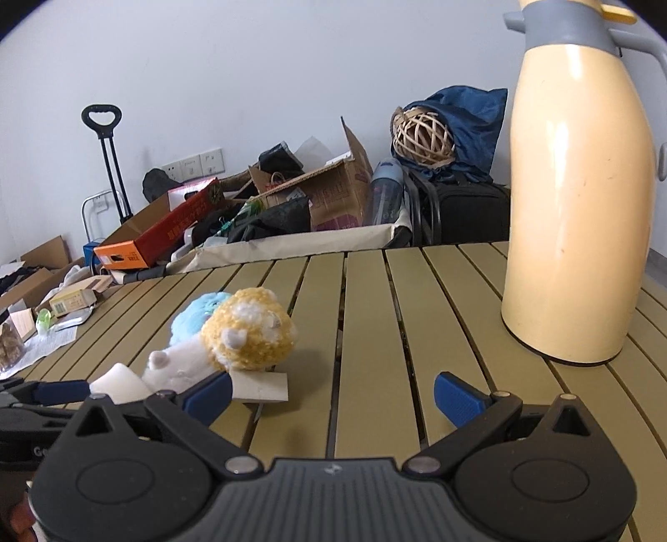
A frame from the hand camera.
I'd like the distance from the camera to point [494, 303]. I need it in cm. 30.4 centimeters
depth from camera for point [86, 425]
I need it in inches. 2.4 inches
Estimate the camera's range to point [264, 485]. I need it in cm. 4.9 centimeters
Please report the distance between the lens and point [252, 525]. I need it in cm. 3.9 centimeters
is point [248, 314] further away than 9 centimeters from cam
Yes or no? yes
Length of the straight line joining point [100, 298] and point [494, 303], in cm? 70.8 centimeters
